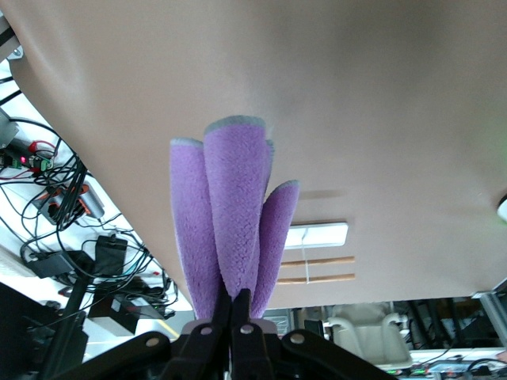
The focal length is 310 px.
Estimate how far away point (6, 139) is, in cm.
54.9
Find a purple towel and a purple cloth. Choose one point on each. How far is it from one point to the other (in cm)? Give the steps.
Purple towel: pixel (188, 182), depth ≈ 17.1 cm
Purple cloth: pixel (234, 140), depth ≈ 16.1 cm
Gap across the image ≈ 3.4 cm
Depth gap = 17.1 - 16.1 = 1.0 cm
Straight-line distance = √(gap across the image² + depth gap²) = √(3.4² + 1.0²) = 3.5 cm
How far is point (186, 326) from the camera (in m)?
0.127
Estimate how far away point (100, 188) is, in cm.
70.0
